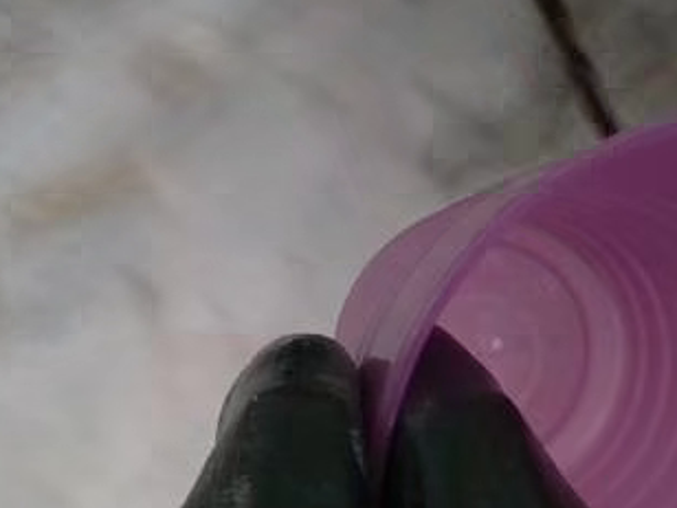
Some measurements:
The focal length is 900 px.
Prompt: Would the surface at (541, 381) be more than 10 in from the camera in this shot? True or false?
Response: False

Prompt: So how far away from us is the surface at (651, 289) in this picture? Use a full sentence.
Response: From the lens, the surface at (651, 289) is about 5.8 in away.

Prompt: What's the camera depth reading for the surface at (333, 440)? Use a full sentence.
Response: In this image, the depth of the surface at (333, 440) is roughly 2.6 in.

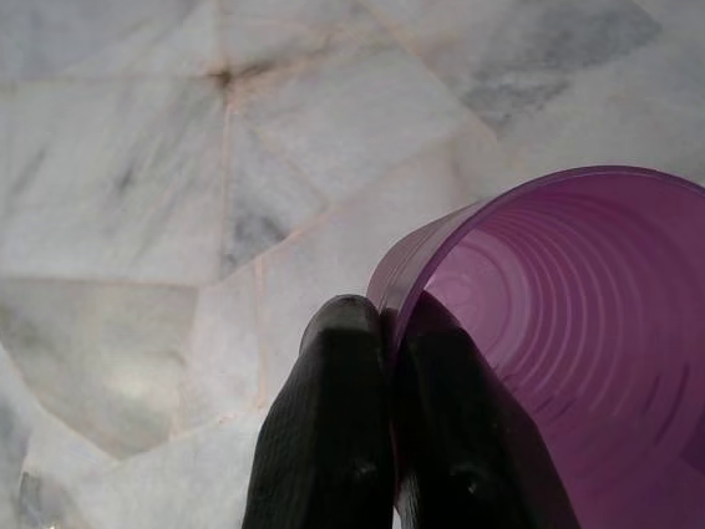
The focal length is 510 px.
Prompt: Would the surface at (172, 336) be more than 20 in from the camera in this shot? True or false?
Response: True

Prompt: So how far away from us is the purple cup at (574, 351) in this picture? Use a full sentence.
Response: From the lens, the purple cup at (574, 351) is about 5.5 in away.

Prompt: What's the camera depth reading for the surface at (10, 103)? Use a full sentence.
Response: In this image, the depth of the surface at (10, 103) is roughly 33.4 in.

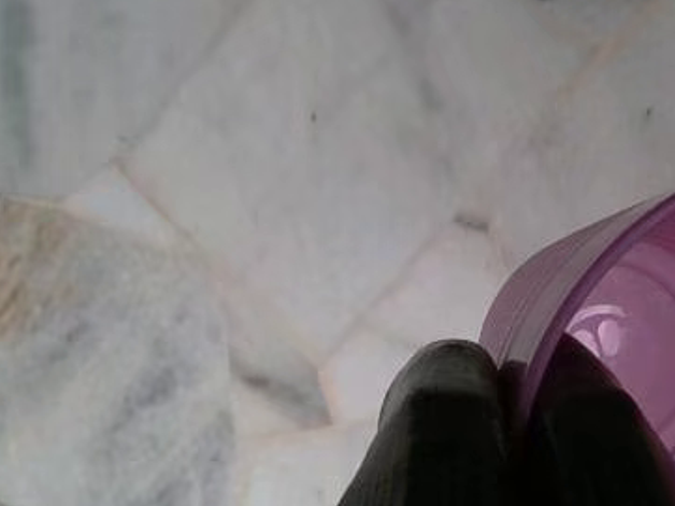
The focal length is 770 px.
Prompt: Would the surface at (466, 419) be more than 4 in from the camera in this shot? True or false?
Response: False

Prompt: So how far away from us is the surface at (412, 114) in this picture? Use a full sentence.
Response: From the lens, the surface at (412, 114) is about 29.8 in away.

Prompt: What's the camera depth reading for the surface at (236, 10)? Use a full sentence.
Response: In this image, the depth of the surface at (236, 10) is roughly 33.8 in.

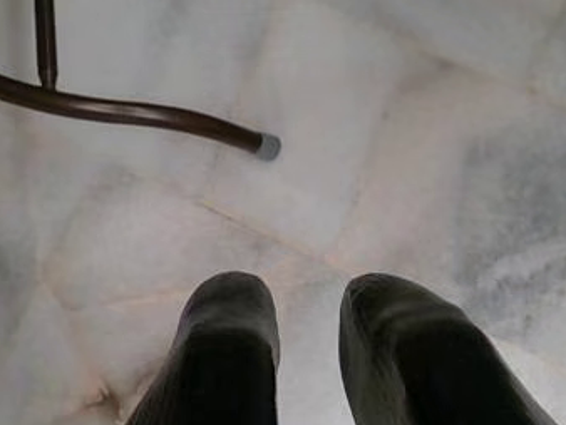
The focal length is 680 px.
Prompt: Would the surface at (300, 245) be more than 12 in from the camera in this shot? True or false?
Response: True

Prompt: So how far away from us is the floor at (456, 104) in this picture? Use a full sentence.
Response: From the lens, the floor at (456, 104) is about 29.9 in away.

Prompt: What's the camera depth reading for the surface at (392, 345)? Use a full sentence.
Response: In this image, the depth of the surface at (392, 345) is roughly 3.0 in.

